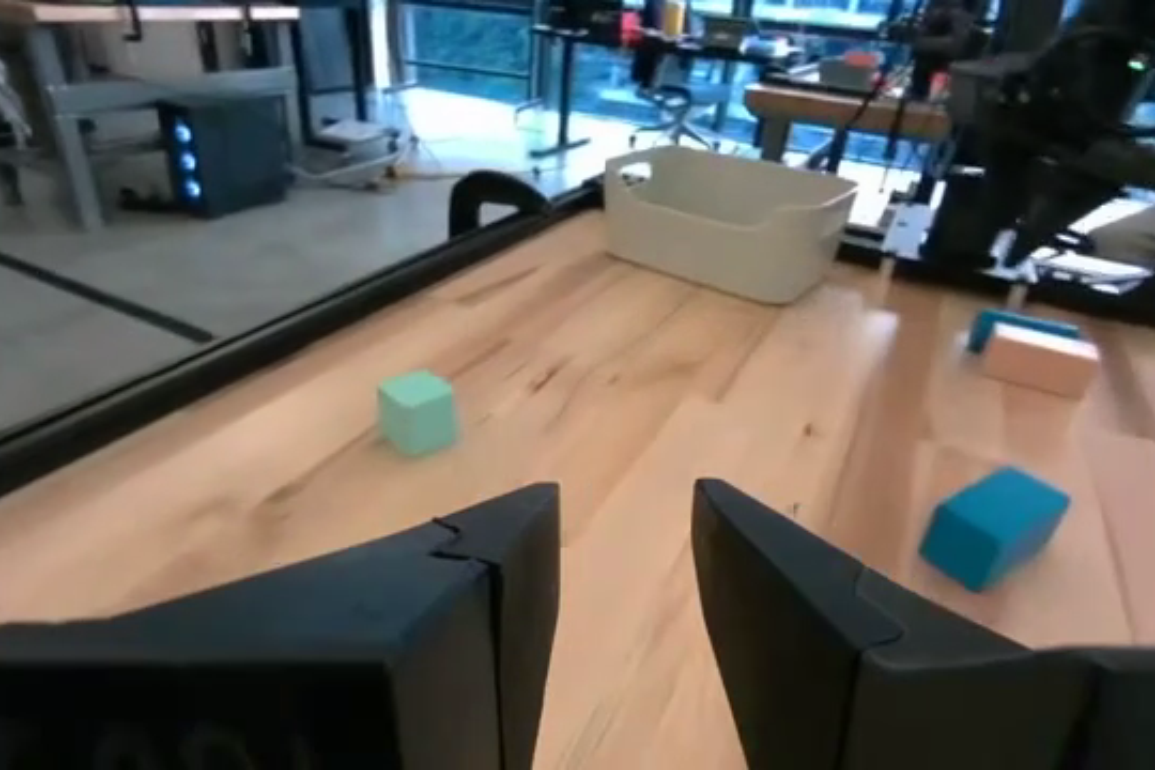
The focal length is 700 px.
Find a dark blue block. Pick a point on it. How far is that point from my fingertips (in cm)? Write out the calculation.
Where the fingertips would meet: at (625, 513), depth ≈ 11.0 cm
Dark blue block: at (993, 525), depth ≈ 28.2 cm
Forward = object depth - fingertip depth = 28.2 - 11.0 = 17.2 cm
Right of the fingertips ≈ 16.7 cm
Down from the fingertips ≈ 3.6 cm
Straight-line distance = √(forward² + right² + down²) = √(17.2² + 16.7² + 3.6²) = 24.2 cm
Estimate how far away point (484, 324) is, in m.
0.49
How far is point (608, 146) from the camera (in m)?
4.13
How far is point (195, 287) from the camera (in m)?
2.39
